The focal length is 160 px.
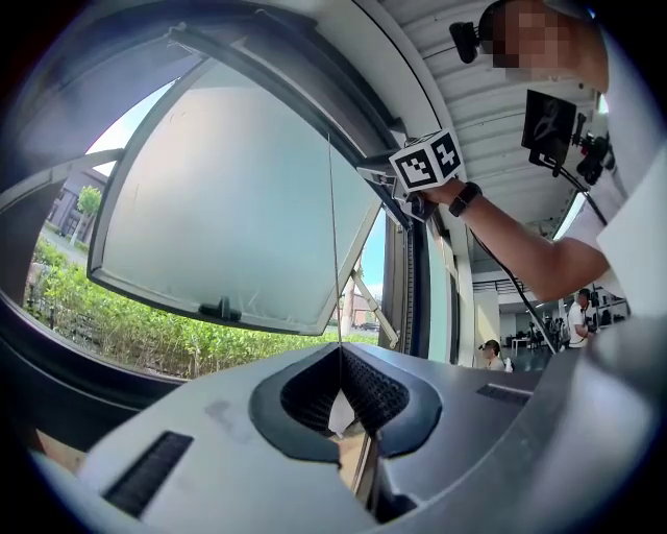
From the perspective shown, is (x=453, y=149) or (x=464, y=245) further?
(x=464, y=245)

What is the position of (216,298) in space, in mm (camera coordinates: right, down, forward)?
(-346, 94, 388)

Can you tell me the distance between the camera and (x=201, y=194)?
308 mm

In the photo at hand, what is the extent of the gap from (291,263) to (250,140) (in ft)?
1.282

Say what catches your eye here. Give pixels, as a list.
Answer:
- thin pale cord [334,241]

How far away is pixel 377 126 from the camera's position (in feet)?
1.465

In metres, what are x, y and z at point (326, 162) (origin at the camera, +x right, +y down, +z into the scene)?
(-0.032, -0.361, 0.488)

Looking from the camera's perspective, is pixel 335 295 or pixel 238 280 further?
pixel 335 295

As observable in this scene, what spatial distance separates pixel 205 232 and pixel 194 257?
74 millimetres

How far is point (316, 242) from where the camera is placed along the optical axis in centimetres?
54.8

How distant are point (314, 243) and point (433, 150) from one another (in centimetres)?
44.1

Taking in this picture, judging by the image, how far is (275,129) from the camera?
1.184 ft

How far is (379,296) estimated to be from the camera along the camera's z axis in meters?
0.539

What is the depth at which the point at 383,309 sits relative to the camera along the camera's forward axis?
1.687 ft

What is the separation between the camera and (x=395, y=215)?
48.4 cm

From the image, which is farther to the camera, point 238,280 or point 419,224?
point 419,224

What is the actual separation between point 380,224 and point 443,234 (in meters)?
1.910

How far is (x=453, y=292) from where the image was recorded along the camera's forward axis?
1.680 meters
